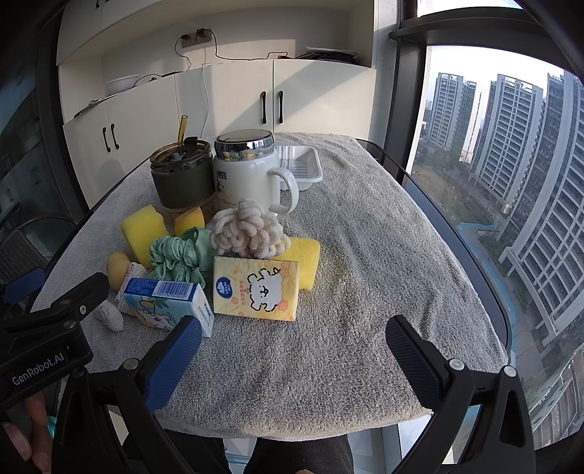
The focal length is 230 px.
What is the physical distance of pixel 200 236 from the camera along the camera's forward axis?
0.193 m

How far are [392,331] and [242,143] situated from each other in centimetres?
22.7

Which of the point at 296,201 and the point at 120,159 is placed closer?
the point at 296,201

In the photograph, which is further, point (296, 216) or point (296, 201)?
point (296, 216)

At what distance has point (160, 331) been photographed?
0.182 meters

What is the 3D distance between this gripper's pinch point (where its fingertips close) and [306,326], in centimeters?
7.5

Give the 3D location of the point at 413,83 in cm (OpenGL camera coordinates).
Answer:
(43.6, 61.3, -54.4)

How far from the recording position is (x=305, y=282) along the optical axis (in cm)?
21.7

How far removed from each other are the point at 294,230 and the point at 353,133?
0.695 meters

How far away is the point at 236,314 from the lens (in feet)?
0.613

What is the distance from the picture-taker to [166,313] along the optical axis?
157 mm

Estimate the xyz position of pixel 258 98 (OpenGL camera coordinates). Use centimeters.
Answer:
(-12.5, 56.1, -66.5)

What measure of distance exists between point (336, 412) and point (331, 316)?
0.298 ft

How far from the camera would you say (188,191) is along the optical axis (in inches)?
9.87

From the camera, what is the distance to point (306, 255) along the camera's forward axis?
0.747 feet

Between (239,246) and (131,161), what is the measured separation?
0.999 metres

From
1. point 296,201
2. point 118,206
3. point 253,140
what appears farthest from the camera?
point 118,206

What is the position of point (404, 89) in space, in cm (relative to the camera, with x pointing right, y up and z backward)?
(40.4, 59.1, -57.0)

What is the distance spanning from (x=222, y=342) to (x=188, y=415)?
0.075 metres

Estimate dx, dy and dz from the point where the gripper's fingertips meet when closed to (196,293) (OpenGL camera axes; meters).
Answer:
(-0.075, 0.005, -0.031)

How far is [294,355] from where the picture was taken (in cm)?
17.5

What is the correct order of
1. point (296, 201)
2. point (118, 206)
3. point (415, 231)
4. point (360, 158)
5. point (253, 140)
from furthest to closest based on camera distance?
point (360, 158)
point (118, 206)
point (415, 231)
point (296, 201)
point (253, 140)

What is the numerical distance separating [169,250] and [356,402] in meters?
0.211

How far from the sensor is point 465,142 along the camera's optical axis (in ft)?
1.828

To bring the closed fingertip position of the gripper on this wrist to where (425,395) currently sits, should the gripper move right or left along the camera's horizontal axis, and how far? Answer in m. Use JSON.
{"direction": "right", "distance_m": 0.051}

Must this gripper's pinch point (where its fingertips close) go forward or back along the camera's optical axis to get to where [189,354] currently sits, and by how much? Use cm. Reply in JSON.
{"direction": "back", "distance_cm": 3.7}

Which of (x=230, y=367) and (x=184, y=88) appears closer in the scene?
(x=230, y=367)
